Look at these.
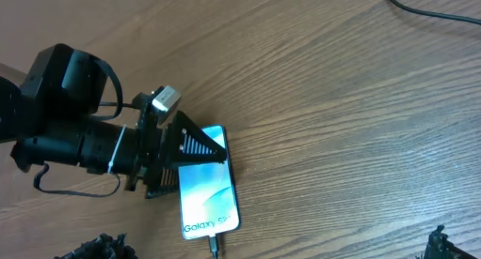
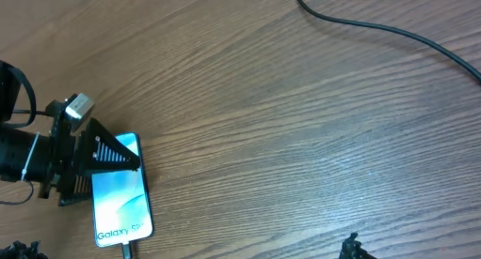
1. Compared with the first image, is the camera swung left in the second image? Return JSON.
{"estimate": "no"}
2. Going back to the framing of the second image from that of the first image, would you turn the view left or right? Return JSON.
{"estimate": "right"}
